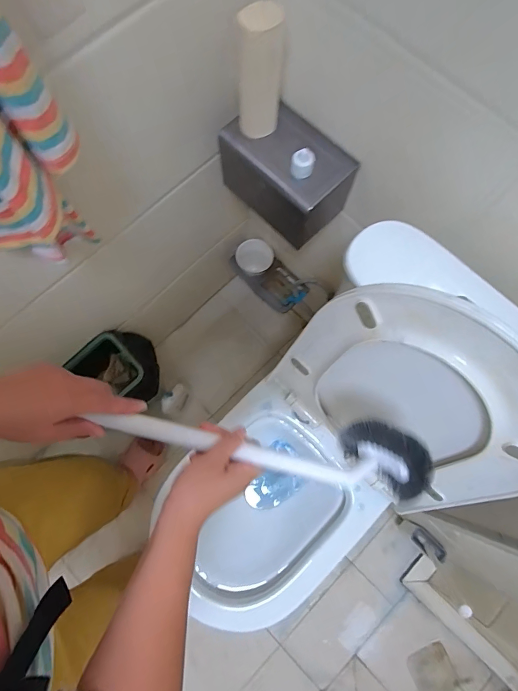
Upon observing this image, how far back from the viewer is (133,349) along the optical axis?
0.920 metres

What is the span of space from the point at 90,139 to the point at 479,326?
0.539 metres

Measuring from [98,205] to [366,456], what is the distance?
21.61 inches

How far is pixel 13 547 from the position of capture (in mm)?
436

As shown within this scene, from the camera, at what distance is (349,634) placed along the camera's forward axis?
1.076m

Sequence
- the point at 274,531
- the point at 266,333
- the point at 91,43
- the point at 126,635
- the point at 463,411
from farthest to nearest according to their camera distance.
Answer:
the point at 266,333 > the point at 274,531 > the point at 463,411 > the point at 91,43 > the point at 126,635

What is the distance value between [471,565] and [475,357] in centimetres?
80.5

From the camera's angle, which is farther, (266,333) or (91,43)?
(266,333)

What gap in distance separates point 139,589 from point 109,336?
0.670m

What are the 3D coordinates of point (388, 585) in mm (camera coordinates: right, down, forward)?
(384, 715, 1114)

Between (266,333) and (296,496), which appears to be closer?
(296,496)

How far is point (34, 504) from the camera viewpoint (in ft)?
1.835

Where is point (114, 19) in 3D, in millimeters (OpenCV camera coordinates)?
(-163, -365, 421)

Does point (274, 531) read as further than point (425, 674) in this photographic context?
No

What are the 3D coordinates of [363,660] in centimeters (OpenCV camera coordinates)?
(30.0, 90.4, 106.9)

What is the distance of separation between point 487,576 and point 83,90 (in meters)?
1.223

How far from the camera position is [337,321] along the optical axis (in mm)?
525

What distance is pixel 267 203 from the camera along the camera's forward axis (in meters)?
0.644

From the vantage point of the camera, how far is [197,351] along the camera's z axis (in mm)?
1263

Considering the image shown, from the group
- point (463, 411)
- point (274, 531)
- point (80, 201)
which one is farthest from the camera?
point (274, 531)

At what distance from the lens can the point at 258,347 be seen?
1239mm

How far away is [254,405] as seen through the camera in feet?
2.644

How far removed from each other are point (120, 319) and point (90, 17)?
587 mm
